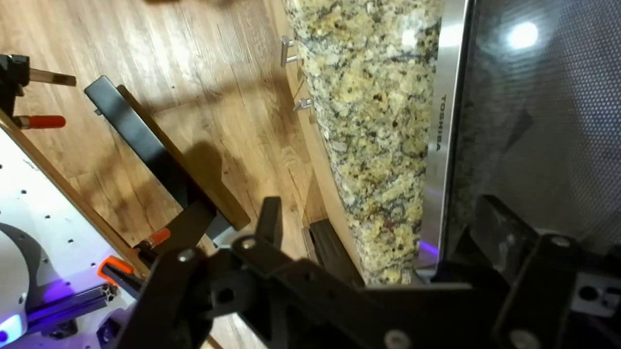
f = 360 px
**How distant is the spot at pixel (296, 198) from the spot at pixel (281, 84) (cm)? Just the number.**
39.6

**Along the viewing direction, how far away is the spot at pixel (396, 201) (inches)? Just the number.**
14.8

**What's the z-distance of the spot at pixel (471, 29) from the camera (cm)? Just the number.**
28.1

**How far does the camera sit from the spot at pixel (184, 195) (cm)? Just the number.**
110.8

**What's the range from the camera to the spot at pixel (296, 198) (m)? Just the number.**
1.261

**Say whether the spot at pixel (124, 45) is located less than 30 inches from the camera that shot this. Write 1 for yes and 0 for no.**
0

